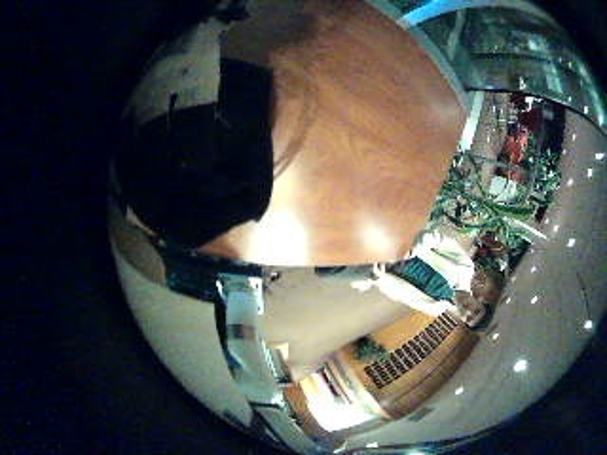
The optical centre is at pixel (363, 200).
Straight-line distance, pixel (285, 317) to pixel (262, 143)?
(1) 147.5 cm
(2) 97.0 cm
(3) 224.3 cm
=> 3
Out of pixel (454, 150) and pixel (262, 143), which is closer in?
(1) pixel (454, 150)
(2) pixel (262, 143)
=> 2
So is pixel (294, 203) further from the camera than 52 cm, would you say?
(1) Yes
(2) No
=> 2
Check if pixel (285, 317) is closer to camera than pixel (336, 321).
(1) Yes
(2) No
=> 1
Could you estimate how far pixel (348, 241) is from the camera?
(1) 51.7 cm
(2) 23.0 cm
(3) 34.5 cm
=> 3
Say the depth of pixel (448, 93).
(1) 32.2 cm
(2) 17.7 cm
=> 1
